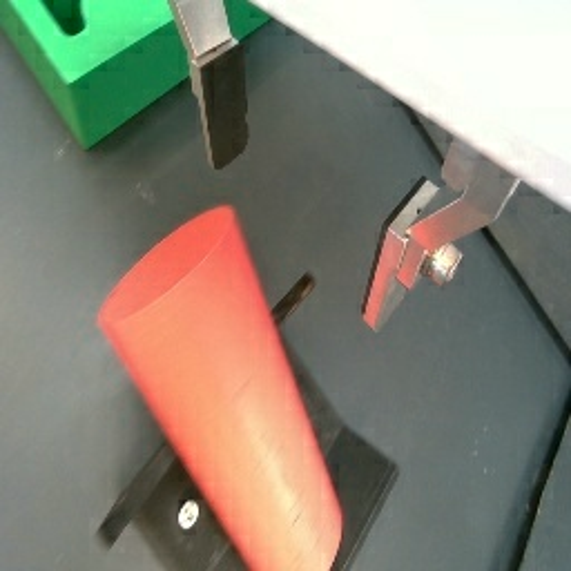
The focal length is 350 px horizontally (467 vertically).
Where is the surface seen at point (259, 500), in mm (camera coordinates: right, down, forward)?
(-8, 68, 146)

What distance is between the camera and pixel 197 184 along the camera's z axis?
9.72 inches

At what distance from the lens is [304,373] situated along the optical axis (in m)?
0.23

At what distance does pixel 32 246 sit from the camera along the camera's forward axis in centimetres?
20.5

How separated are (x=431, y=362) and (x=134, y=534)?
8.93 inches

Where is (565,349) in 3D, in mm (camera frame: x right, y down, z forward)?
(273, 45, 328)

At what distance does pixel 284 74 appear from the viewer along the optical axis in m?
0.29

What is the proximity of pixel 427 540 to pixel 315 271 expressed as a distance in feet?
0.54

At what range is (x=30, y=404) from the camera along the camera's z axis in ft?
0.62

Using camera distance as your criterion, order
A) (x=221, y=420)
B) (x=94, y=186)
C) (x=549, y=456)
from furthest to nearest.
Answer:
(x=549, y=456) > (x=94, y=186) > (x=221, y=420)

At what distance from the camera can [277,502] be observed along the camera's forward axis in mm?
151

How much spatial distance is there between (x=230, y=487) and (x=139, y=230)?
0.14 meters

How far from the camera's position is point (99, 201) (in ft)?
0.73

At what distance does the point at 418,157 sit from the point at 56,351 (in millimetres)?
308

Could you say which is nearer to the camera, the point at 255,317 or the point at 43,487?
the point at 255,317

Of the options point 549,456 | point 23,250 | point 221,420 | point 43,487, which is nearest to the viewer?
point 221,420

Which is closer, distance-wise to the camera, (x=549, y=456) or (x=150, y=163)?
(x=150, y=163)

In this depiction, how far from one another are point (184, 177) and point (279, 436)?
16.0 cm

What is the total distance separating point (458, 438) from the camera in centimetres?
27.0

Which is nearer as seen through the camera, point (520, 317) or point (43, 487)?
point (43, 487)

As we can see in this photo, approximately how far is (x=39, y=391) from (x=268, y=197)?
172 mm

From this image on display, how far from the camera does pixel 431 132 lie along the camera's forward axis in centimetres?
32.1

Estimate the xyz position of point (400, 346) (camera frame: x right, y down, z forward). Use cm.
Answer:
(9.5, 3.6, 27.1)
